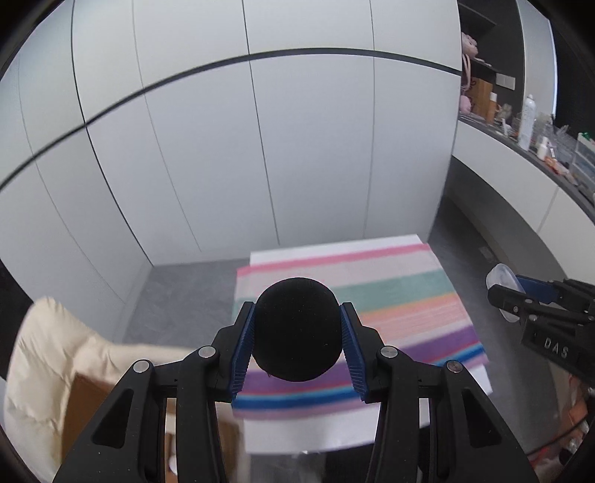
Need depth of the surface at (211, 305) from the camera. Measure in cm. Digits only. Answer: 109.1
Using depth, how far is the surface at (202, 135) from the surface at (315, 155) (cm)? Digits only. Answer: 48.8
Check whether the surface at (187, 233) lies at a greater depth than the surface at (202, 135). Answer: yes
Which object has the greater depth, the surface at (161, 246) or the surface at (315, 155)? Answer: surface at (161, 246)
